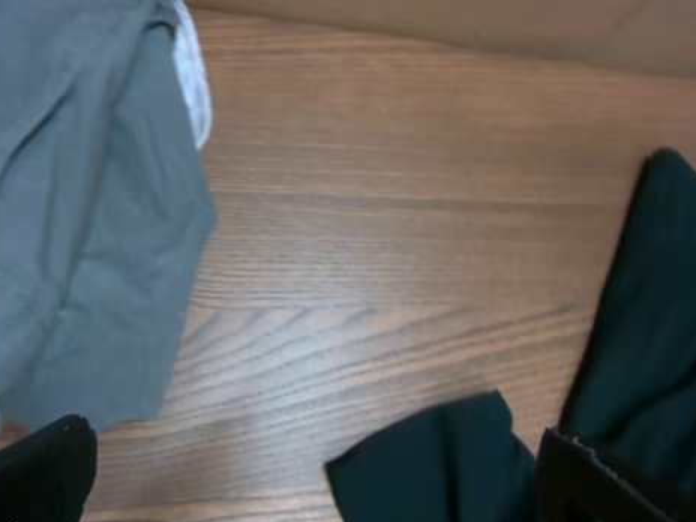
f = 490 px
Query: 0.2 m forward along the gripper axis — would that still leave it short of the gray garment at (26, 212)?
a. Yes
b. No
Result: b
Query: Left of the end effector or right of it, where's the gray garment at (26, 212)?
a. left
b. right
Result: a
